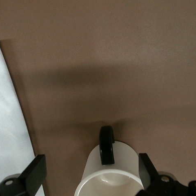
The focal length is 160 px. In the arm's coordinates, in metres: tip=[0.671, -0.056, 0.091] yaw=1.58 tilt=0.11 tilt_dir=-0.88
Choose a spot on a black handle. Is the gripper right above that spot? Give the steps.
Black handle: at (107, 144)
Spot straight below the gripper: (97, 138)
Offset right in the image ≈ 0.014 m
Offset up in the image ≈ -0.002 m
Image right, in the arm's axes = (cos(yaw), sin(yaw)) = (cos(1.58), sin(1.58)) = (-0.009, 1.000)
Image up, in the arm's axes = (-sin(yaw), cos(yaw)) = (-1.000, -0.009)
Move = offset right × image right + offset up × image up = 0.014 × (-0.009, 1.000) + (-0.002) × (-1.000, -0.009) = (0.002, 0.014) m
New position = tip + move = (0.671, -0.056) + (0.002, 0.014) = (0.673, -0.042) m
Distance to move = √(0.002² + 0.014²) = 0.014 m
Lined up (within 0.02 m)? 0.014 < 0.02, so yes
